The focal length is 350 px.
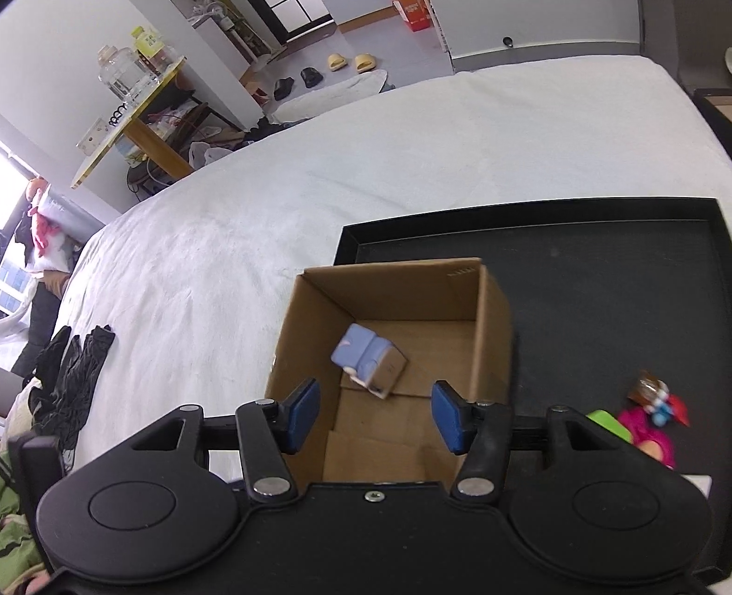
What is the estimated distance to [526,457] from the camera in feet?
0.680

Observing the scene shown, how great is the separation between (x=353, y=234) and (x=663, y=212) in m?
0.332

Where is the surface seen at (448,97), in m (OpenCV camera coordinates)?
(0.126, -0.312, 0.463)

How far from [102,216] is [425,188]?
177.1 cm

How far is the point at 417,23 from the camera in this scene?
1561 millimetres

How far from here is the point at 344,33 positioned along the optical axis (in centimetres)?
203.1

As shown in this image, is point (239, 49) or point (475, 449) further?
point (239, 49)

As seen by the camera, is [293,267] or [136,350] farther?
[136,350]

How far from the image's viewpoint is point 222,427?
0.285 ft

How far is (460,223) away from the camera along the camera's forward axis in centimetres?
33.1

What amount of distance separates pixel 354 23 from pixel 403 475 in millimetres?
2779

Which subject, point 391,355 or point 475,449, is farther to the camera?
point 391,355

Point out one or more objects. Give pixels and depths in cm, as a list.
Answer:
- black tray (597, 285): 25.5 cm
- cardboard box (493, 322): 20.9 cm

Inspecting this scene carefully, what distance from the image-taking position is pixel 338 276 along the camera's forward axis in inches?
10.40

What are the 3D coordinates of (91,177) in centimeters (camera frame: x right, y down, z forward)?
(-134.2, -59.3, 121.6)

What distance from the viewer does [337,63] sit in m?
1.677

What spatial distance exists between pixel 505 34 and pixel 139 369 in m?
1.654

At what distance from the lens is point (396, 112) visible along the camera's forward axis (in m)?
0.500
